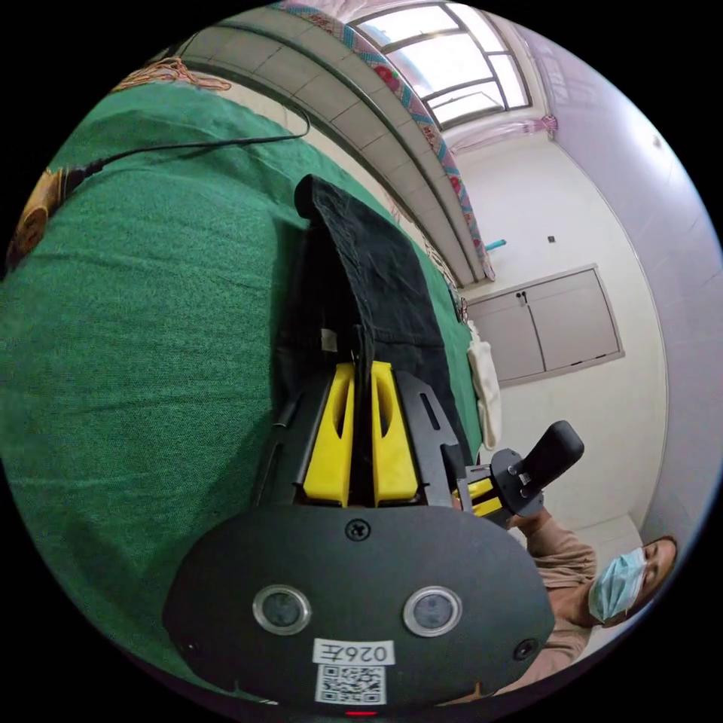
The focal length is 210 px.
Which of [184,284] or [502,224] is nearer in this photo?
[184,284]

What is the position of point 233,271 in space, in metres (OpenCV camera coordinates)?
(-0.107, -0.078, 0.141)

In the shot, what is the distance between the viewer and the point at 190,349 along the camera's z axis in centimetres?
10.9

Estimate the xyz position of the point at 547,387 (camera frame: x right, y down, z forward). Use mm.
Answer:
(2181, 224, 1986)

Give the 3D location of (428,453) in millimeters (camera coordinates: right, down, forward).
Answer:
(24, 31, 74)

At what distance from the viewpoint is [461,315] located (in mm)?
1010

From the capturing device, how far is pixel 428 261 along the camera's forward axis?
666 millimetres

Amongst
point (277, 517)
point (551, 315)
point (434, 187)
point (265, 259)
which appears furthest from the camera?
point (551, 315)

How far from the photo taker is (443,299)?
2.435ft

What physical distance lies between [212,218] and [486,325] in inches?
115.25

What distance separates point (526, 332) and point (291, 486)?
294.7cm

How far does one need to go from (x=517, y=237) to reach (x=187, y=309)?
3.385 meters

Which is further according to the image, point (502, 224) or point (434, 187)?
point (502, 224)

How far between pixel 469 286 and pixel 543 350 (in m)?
1.279

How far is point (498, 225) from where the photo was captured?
219.6cm

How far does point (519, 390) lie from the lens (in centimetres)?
220.8

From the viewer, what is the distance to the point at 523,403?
2.166 m

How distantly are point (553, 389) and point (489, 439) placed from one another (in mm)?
1951

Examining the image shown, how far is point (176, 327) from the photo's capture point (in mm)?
102

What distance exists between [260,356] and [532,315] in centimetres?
297.0

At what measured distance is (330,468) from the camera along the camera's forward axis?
69mm

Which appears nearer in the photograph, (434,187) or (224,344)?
(224,344)

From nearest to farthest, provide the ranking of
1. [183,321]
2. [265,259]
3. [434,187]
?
[183,321] < [265,259] < [434,187]
